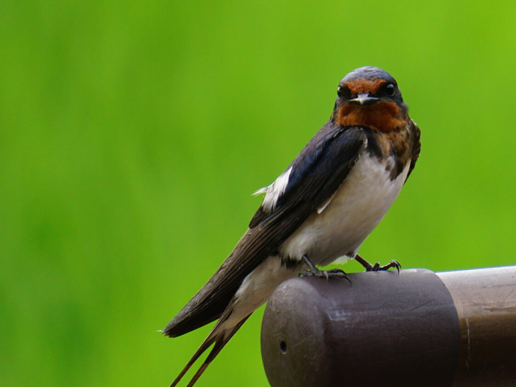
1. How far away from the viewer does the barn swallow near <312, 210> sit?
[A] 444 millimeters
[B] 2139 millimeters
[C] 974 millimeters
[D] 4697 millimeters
A
